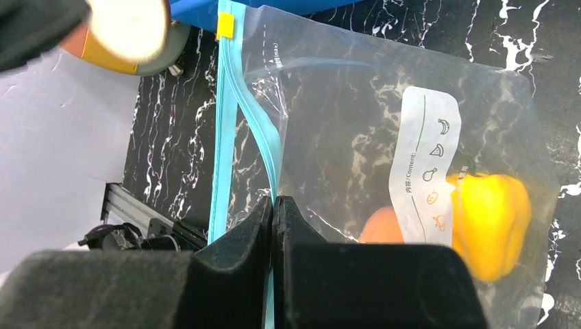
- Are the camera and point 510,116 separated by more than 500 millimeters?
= no
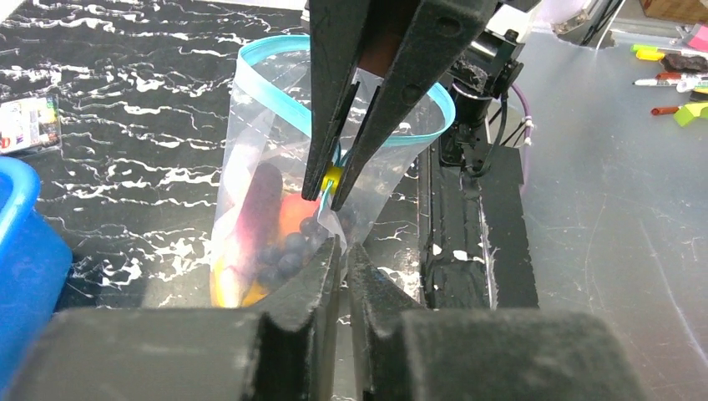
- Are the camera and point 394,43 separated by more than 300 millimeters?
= no
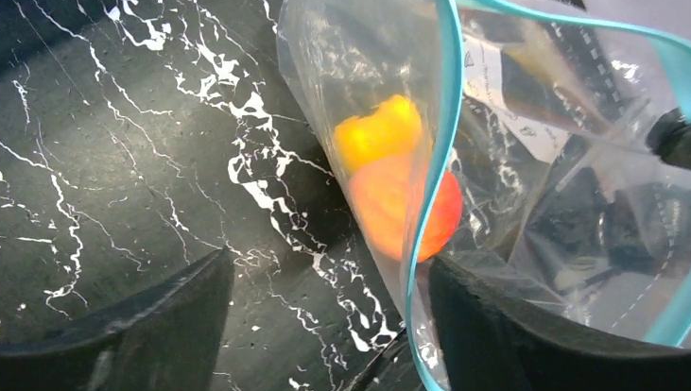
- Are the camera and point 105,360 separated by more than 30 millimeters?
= yes
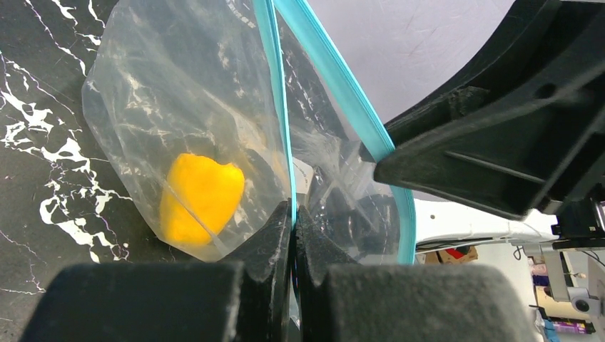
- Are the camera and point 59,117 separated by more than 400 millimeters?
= no
